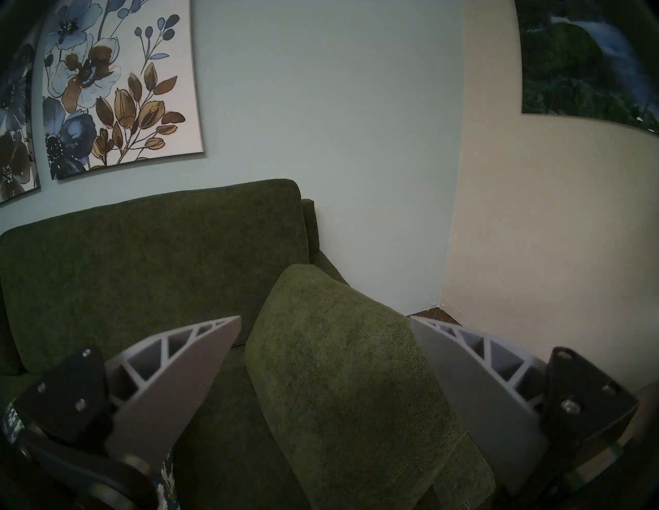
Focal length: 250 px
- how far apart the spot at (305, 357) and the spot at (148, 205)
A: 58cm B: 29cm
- A
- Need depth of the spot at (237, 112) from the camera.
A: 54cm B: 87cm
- B
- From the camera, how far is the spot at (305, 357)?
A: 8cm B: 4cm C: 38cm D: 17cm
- C
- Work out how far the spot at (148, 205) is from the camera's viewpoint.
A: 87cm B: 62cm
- B
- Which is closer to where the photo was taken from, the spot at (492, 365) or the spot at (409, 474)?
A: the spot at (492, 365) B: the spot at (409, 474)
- A
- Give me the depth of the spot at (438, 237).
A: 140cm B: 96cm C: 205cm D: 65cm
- A
